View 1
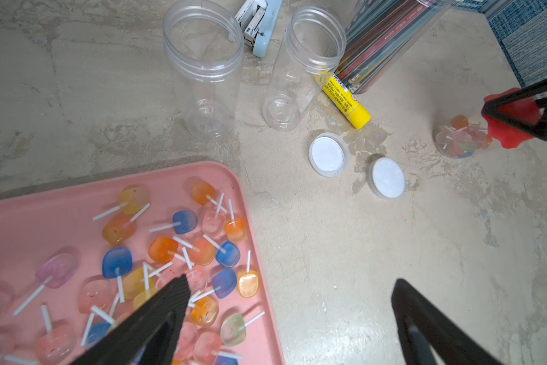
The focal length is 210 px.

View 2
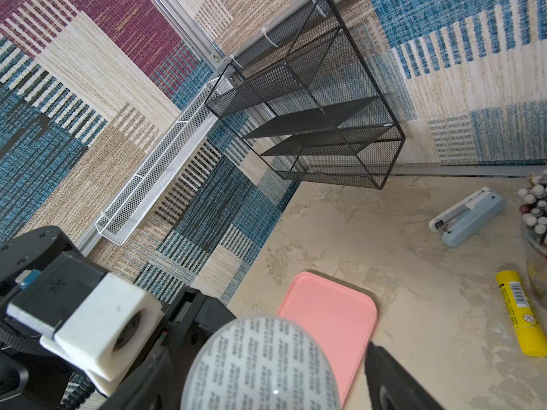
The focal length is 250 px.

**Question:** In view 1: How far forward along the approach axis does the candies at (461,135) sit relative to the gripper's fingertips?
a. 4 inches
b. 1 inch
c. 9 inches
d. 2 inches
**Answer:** c. 9 inches

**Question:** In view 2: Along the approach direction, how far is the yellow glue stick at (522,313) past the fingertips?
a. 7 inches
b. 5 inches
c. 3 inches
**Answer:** a. 7 inches

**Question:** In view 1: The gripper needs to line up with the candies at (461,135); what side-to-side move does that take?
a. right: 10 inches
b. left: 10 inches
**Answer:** a. right: 10 inches

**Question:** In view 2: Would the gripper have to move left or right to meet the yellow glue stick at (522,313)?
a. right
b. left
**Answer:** a. right

